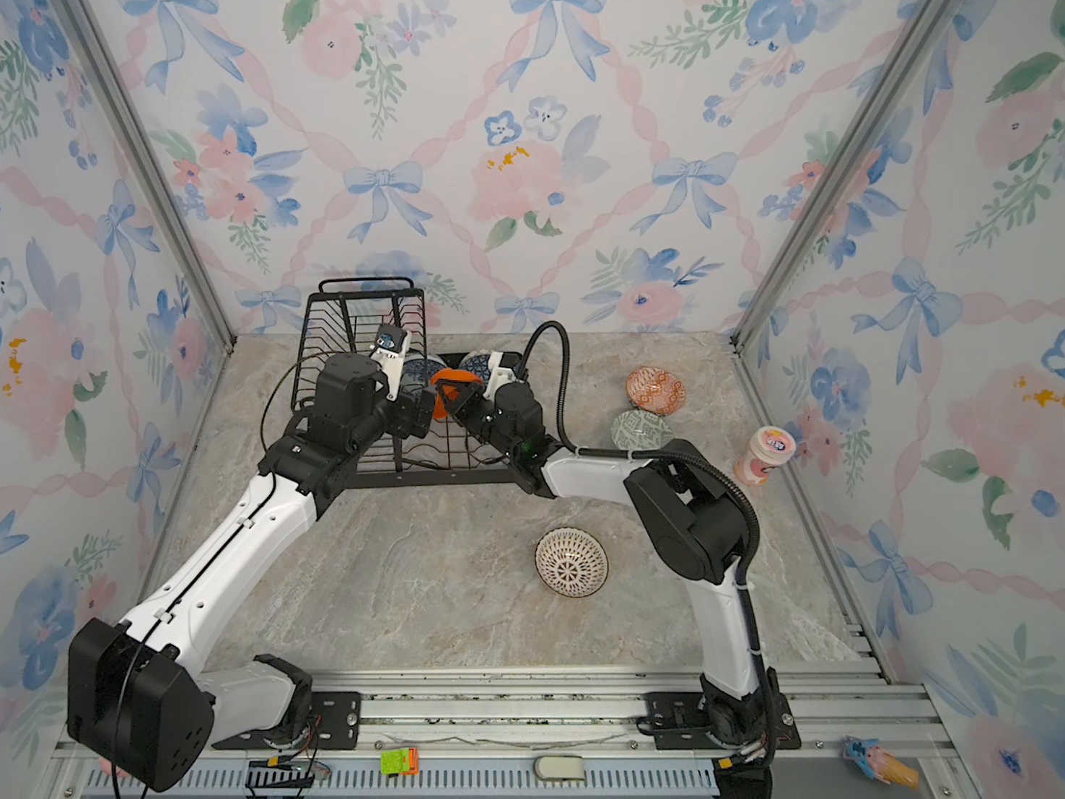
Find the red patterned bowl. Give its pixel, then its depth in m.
(655, 390), 1.114 m
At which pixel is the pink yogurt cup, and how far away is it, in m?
(769, 446), 0.918 m
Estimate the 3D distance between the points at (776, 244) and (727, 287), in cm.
12.2
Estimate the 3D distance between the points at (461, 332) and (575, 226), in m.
0.341
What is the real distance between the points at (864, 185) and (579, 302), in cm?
52.3
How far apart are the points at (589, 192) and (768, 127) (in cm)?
29.9
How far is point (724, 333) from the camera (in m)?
1.260
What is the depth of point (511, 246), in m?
1.078
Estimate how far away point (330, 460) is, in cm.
56.1
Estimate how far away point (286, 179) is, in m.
0.971
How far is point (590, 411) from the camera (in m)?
1.104
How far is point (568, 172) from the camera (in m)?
0.963
